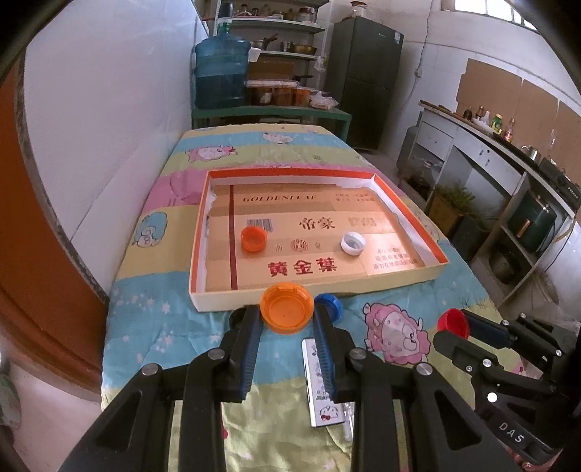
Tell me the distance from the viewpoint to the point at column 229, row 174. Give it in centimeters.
33.4cm
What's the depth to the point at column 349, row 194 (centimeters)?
37.0cm
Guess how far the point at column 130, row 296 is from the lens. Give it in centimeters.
19.2cm
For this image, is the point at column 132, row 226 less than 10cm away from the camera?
no
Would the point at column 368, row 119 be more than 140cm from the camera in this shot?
yes
